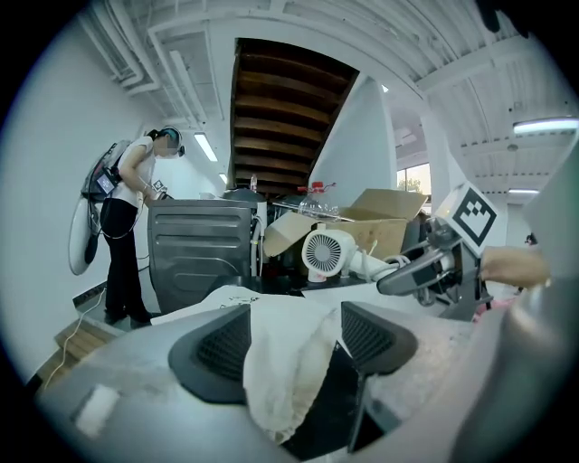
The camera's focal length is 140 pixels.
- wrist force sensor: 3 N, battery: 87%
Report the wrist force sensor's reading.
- 3 N
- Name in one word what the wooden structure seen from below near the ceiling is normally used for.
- Climbing
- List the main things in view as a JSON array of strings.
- ["person", "large grey appliance", "cardboard box", "white device with a round grille", "white cloth", "black-and-white square marker", "wooden stairs", "ceiling lights", "gripper fingers"]
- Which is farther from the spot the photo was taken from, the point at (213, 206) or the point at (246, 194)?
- the point at (246, 194)
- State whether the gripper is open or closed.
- Open
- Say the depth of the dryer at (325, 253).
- approx. 8.2 inches
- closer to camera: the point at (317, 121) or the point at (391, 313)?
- the point at (391, 313)
